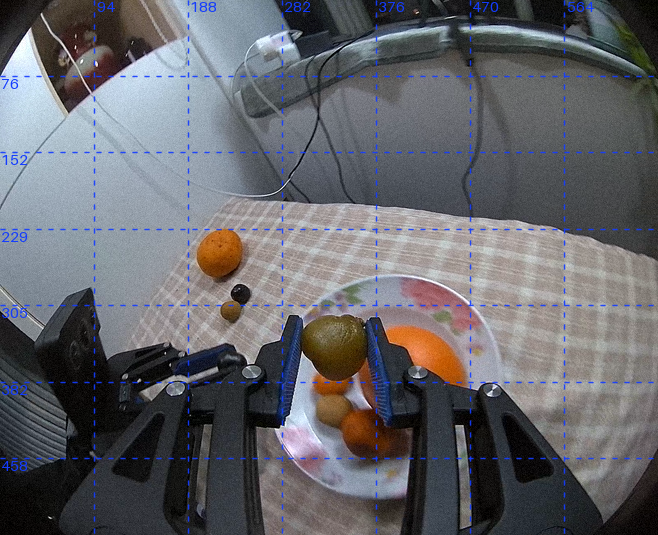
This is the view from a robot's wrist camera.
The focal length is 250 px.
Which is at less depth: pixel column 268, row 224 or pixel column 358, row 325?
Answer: Pixel column 358, row 325 is closer.
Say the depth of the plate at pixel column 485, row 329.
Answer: 15.1 centimetres, roughly.
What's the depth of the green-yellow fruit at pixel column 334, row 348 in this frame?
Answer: It's roughly 11.2 centimetres from the lens.
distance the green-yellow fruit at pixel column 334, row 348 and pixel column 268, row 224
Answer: The distance is about 31.1 centimetres.
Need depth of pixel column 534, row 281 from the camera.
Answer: 18.0 centimetres from the camera.
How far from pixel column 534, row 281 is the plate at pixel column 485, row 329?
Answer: Just about 9.0 centimetres.
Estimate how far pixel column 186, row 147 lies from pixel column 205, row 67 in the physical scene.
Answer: Close to 19.6 centimetres.
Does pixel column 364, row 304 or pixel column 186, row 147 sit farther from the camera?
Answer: Pixel column 186, row 147 is further away.
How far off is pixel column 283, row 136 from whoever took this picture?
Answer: Looks like 50.1 centimetres.
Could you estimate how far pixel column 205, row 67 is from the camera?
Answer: The depth is 38.1 centimetres.
